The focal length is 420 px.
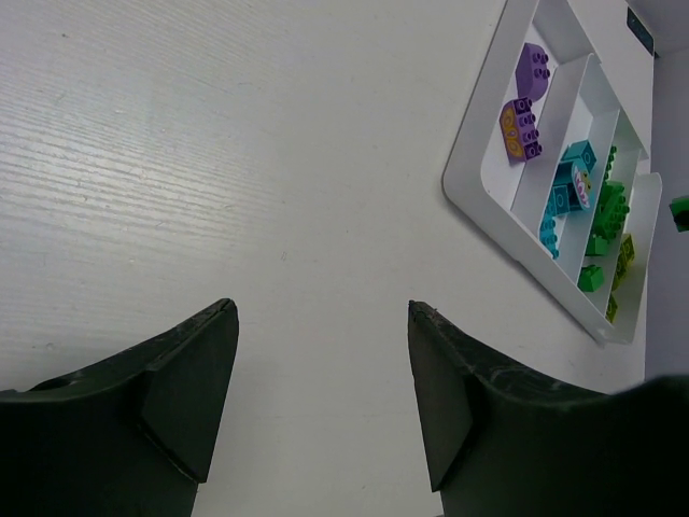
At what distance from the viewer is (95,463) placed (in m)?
0.064

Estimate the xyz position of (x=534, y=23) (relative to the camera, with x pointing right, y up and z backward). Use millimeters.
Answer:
(227, 275, -480)

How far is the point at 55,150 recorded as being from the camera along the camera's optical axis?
217mm

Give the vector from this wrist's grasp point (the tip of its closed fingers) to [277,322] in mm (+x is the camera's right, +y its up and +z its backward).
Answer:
(-35, -24, -139)

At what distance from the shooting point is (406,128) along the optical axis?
1.191 feet

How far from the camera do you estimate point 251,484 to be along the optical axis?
275 millimetres

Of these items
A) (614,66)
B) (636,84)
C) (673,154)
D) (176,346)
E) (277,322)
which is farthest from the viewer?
(673,154)

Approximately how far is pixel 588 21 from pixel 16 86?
0.662 m

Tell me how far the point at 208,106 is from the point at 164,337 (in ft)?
0.658

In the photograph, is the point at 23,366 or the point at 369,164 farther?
the point at 369,164

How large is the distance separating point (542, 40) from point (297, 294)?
43.5cm

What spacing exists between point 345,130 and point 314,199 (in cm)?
6.2

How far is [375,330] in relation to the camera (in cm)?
33.8

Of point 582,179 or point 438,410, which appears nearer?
point 438,410

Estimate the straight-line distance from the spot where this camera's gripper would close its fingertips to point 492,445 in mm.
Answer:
88

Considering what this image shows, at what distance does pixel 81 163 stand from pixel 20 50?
59 millimetres

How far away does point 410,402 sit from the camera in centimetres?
35.9

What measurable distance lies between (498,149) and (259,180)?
0.901 ft

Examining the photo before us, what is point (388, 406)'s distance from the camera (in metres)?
0.344

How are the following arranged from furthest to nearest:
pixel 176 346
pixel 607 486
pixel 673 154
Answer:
pixel 673 154 → pixel 176 346 → pixel 607 486

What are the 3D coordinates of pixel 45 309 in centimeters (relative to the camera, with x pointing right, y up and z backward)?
(-14.8, -2.4, -21.3)

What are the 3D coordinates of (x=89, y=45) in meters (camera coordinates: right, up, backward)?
(-0.134, 0.118, -0.227)

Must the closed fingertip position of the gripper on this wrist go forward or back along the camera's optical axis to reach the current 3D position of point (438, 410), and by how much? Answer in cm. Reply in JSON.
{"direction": "back", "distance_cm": 4.7}

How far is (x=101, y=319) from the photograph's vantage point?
0.228 m

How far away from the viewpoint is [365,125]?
33.6cm

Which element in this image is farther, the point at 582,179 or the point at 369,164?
the point at 582,179

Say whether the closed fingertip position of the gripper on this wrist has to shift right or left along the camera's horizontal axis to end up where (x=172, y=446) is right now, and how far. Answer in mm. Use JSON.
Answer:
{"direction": "left", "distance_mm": 31}
